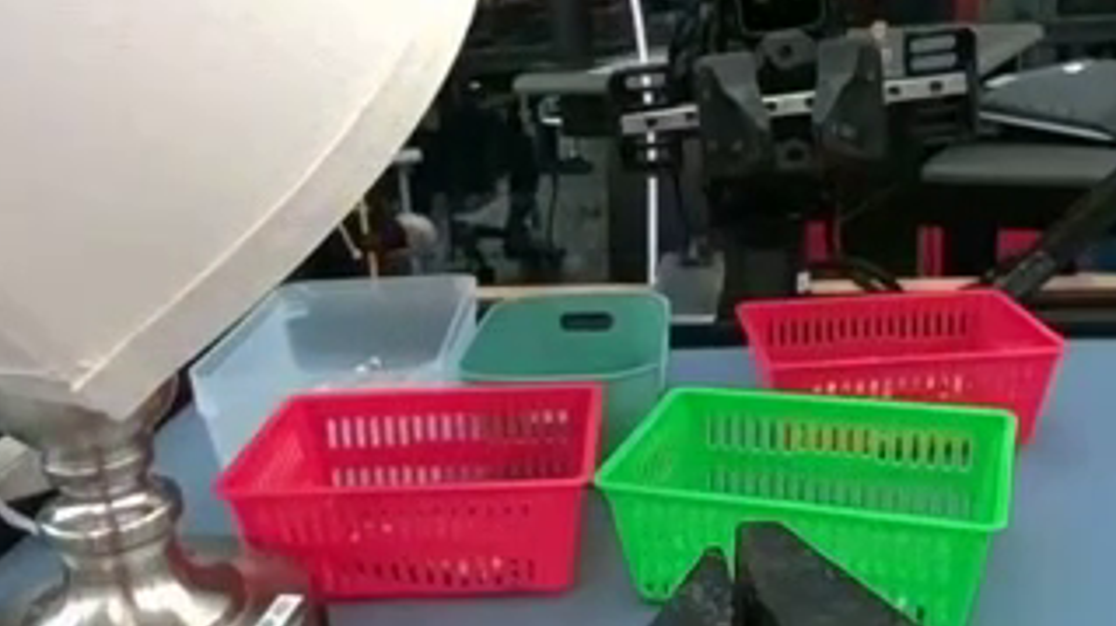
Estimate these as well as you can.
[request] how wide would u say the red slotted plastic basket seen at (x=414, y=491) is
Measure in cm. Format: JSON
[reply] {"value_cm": 14.1}
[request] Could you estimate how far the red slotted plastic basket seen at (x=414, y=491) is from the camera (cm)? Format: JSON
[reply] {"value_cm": 44.7}
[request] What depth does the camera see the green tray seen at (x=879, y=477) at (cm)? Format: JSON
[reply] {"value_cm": 50.0}
